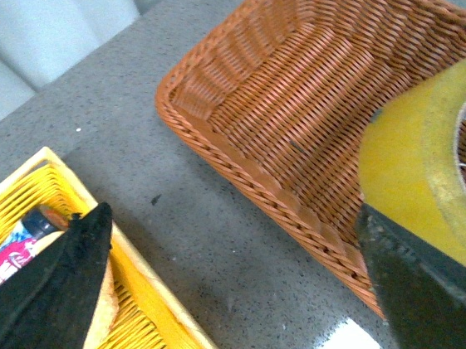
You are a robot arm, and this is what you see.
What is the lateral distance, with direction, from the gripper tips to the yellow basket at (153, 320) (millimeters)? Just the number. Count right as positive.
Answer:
-48
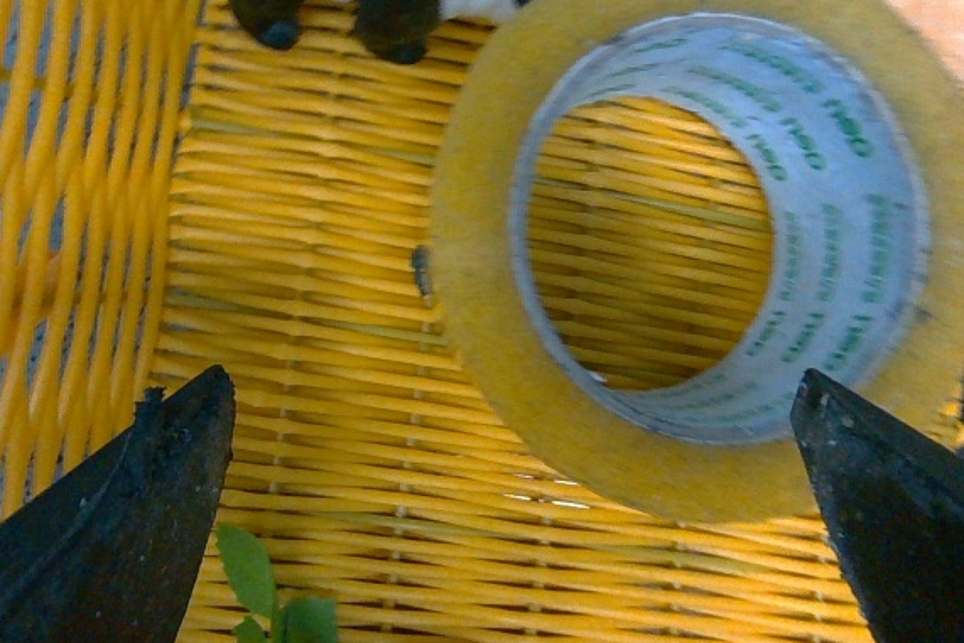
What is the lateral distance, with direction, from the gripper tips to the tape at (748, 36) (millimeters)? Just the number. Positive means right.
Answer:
49
